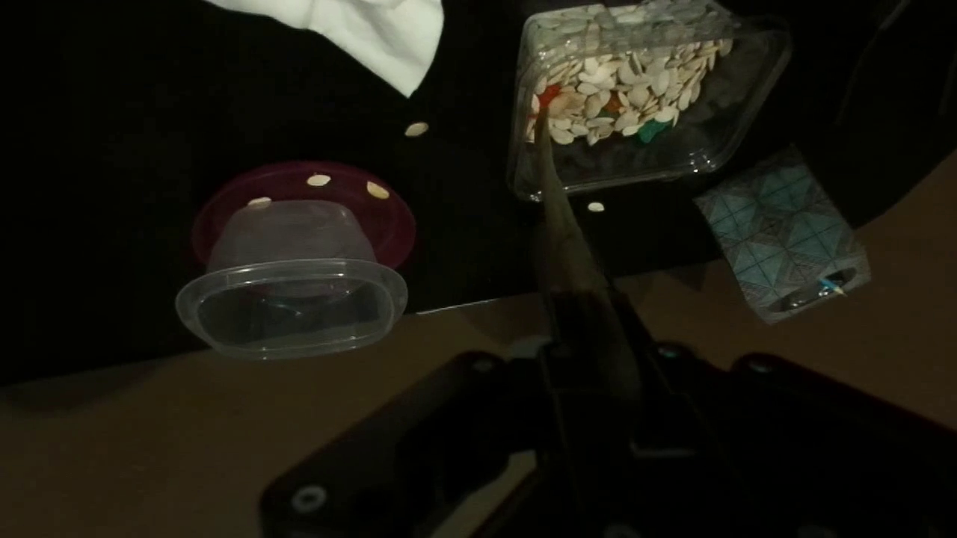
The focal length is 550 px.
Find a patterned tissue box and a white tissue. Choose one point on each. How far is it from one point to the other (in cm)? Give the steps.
Patterned tissue box: at (792, 249), depth ≈ 51.1 cm
White tissue: at (386, 31), depth ≈ 31.2 cm
Difference in the image plane ≈ 36.2 cm
Depth difference = 51.1 − 31.2 = 19.9 cm
Total distance = √(difference in the image plane² + depth difference²) = √(36.2² + 19.9²) = 41.3 cm
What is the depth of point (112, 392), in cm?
60.3
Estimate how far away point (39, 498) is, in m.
0.550
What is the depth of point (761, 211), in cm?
53.6
